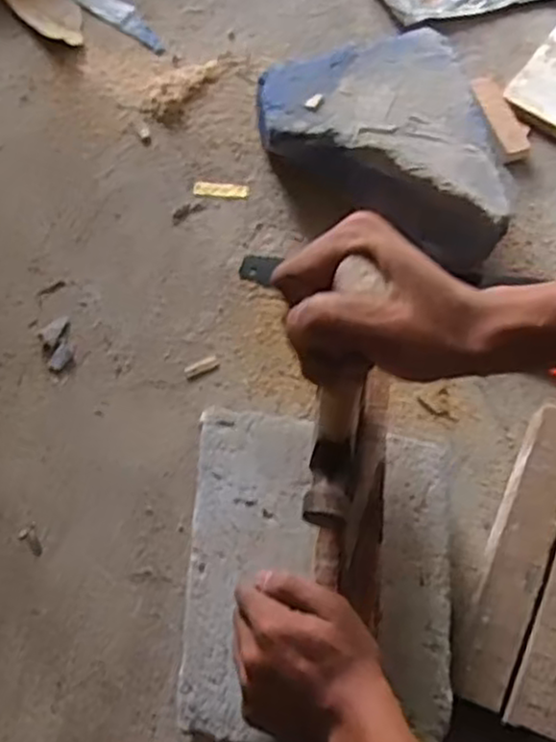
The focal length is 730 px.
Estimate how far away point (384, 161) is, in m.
0.700
